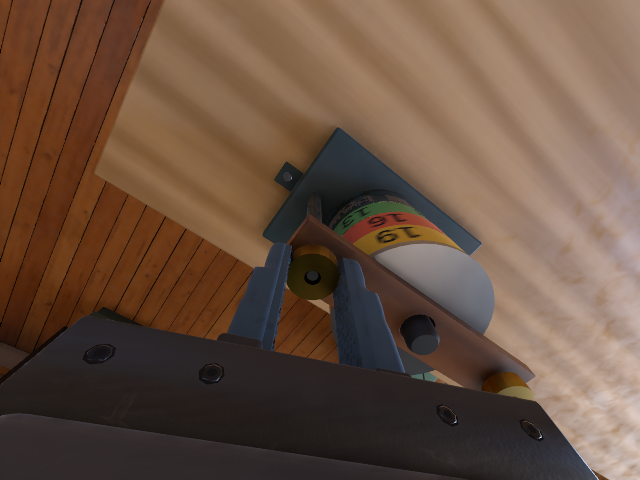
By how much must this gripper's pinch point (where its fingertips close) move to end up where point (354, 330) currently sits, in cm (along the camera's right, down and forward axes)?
(1.6, 1.8, -5.3)

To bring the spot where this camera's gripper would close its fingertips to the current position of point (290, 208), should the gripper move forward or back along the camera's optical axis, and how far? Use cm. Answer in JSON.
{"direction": "forward", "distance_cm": 14.0}

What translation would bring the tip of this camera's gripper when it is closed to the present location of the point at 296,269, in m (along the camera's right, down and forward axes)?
(-0.008, 0.000, -0.012)

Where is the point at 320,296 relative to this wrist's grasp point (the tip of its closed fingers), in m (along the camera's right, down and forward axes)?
(0.004, 0.015, -0.005)

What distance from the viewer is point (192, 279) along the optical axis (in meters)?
1.32

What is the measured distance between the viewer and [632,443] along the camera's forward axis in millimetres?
486

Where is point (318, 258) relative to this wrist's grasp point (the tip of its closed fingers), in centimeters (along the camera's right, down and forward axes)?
(0.3, -0.5, -1.4)

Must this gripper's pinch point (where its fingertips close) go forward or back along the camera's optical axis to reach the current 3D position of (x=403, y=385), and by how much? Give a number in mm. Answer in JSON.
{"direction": "back", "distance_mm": 88}

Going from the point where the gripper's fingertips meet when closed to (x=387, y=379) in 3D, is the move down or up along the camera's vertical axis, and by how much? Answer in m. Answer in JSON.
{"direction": "down", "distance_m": 0.018}

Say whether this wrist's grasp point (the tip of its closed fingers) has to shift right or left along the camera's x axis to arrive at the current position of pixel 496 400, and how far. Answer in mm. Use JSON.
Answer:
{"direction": "right", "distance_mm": 47}

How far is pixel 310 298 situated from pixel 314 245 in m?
0.03

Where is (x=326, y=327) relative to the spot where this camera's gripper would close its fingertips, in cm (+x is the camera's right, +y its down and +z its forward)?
(3.8, 44.9, 129.9)

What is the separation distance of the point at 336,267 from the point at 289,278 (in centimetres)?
2.5

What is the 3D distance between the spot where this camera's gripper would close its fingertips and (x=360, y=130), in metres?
0.18

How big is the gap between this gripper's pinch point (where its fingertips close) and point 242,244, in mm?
193

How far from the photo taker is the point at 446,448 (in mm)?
52

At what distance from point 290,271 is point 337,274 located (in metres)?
0.02

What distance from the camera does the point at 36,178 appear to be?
3.689 ft

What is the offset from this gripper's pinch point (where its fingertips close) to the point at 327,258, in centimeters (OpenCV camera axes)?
(0.8, -0.5, -1.4)

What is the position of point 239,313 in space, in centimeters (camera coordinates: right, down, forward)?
(-2.6, 2.4, 8.9)
